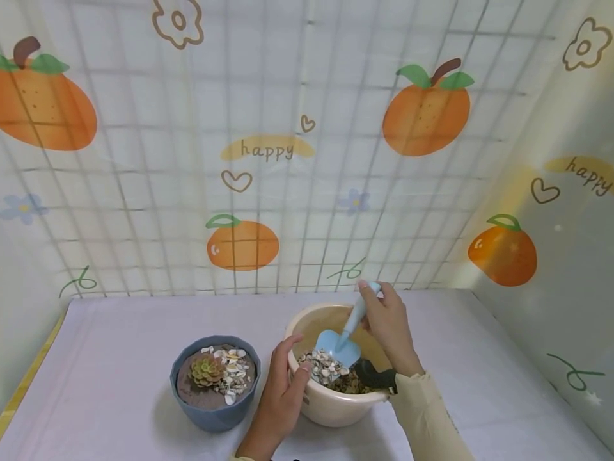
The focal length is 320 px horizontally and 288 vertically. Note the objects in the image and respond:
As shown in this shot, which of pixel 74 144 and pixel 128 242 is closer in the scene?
pixel 74 144

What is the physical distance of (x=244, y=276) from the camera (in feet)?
2.477

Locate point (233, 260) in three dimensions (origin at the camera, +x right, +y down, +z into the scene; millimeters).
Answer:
(-170, 76, 713)

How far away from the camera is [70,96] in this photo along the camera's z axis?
1.449 ft

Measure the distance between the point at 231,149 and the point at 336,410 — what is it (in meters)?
0.489

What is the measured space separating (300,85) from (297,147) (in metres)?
0.108

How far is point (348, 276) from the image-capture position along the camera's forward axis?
0.803 m

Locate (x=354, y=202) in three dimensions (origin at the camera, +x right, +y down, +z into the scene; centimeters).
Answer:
(9.4, -6.2, 64.1)

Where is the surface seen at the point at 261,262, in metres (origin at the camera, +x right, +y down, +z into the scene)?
(-0.107, 0.082, 0.733)

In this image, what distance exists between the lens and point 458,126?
1.873 ft

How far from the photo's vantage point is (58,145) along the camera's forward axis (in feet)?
1.615

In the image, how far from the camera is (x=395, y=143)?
57.2 cm

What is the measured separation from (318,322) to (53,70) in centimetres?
59.9

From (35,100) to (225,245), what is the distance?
409mm

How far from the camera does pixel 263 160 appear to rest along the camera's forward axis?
0.556 meters

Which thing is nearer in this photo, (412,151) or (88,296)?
(412,151)

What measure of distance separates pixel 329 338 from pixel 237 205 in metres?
0.320

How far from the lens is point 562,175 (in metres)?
0.621

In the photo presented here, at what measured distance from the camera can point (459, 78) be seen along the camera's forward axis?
51.8cm

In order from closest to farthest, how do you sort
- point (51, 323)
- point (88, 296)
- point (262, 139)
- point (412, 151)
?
point (262, 139) < point (412, 151) < point (51, 323) < point (88, 296)

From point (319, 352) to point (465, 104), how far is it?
51.2cm

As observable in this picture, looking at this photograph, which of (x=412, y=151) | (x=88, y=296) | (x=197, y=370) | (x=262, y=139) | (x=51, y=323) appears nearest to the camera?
(x=197, y=370)

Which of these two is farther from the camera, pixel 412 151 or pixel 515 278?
pixel 515 278
